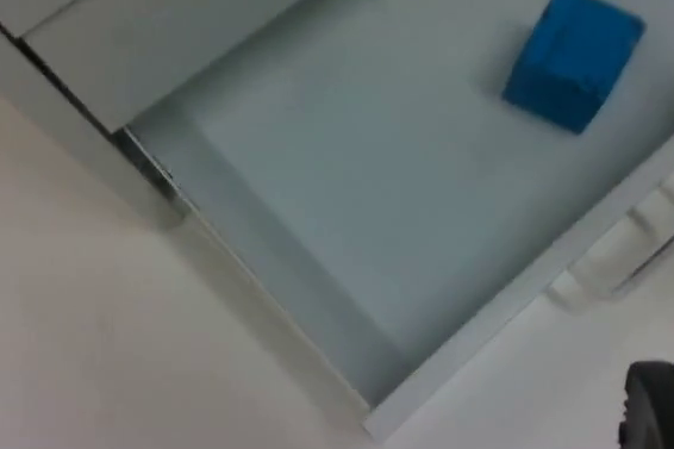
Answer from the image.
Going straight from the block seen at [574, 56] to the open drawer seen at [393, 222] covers 13 cm.
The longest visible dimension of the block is 7 cm.
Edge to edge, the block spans 5 cm.
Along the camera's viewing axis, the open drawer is 40 cm out.
